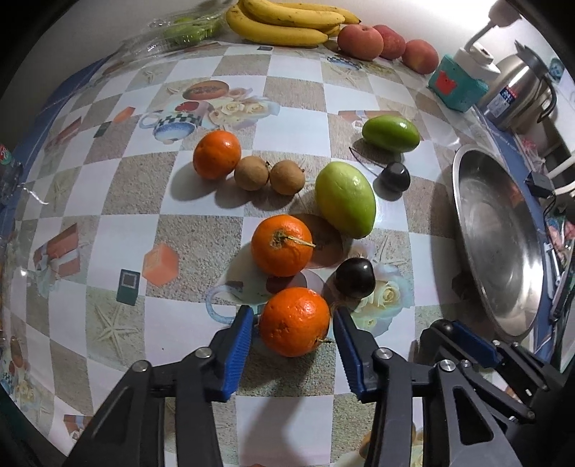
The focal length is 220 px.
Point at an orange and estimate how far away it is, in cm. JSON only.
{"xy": [294, 320], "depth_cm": 10.4}
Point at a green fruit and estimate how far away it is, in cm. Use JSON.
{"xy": [344, 193], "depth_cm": 12.8}
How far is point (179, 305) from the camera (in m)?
0.130
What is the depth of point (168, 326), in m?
0.126
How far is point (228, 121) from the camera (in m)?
0.171
